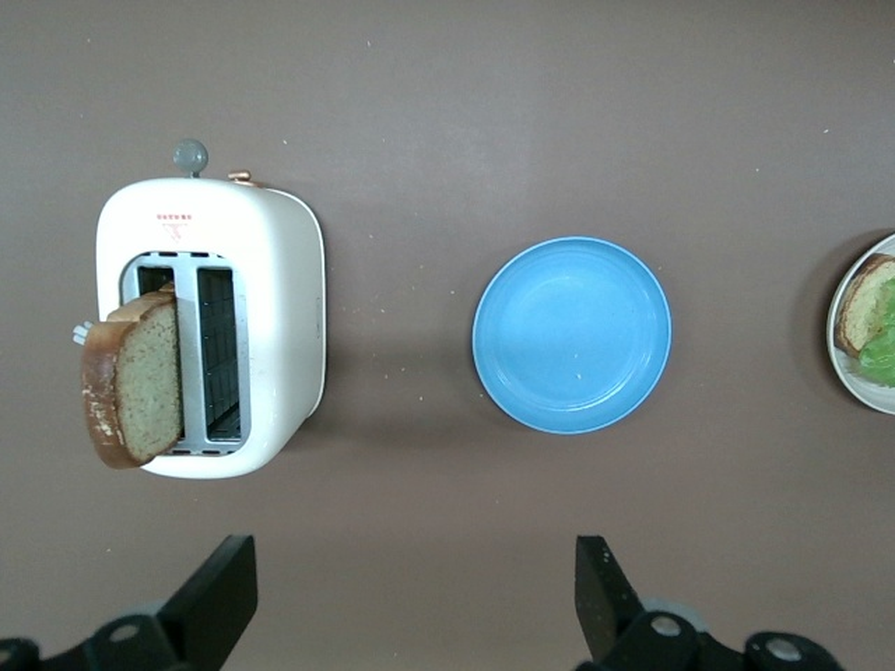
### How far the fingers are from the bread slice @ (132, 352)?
25.9 centimeters

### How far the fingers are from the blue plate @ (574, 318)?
41.7 centimeters

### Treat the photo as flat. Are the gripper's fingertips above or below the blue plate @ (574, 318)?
below

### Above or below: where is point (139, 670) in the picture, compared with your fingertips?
below

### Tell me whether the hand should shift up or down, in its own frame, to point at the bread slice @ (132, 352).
up

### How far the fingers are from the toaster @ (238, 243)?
28.6 centimeters

